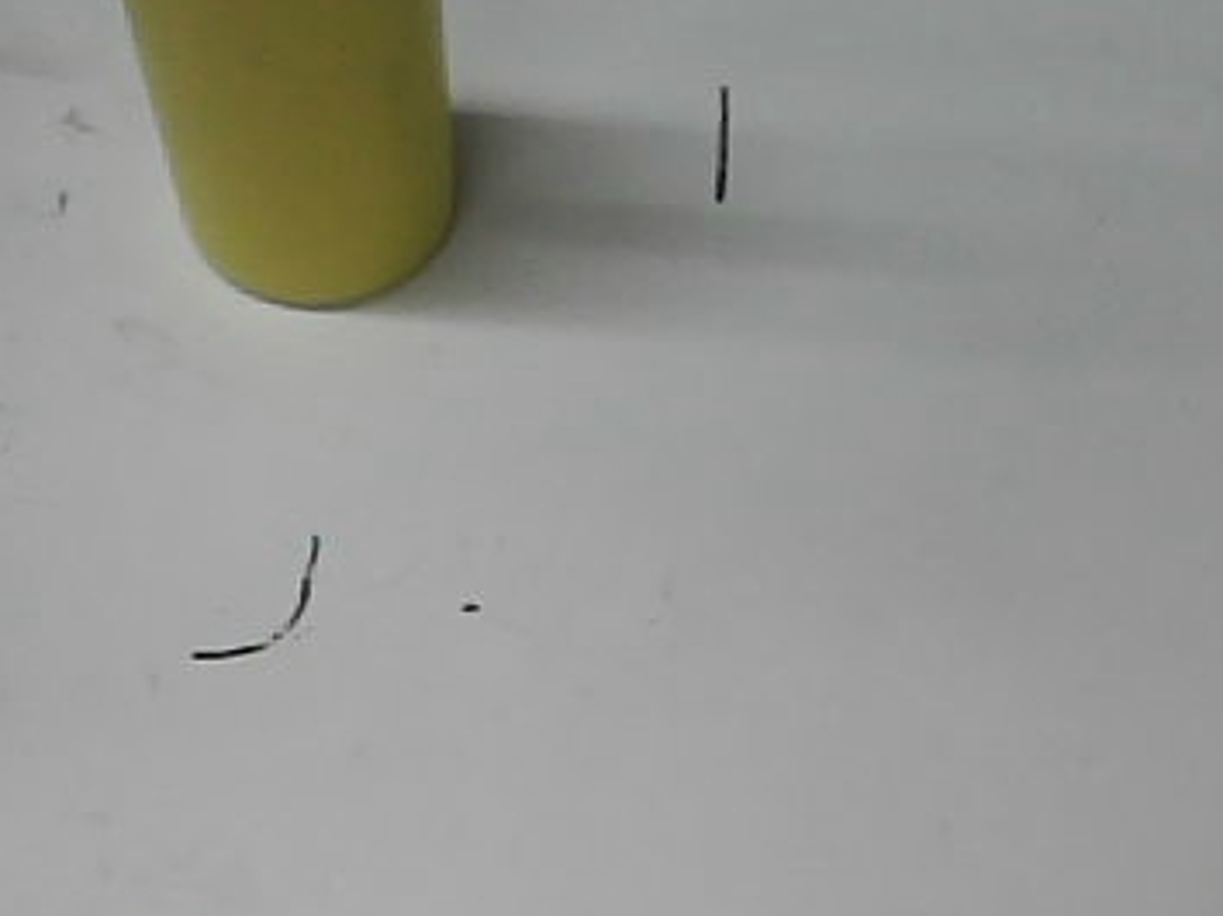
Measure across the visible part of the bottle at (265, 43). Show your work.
Actual span ≈ 5.8 cm
Edges: (139, 52), (439, 32)
Apparent span = √((439 − 139)² + (52 − 32)²) = 301 px
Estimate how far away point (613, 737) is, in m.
0.347
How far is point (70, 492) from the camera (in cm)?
36.3
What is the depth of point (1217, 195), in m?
0.436
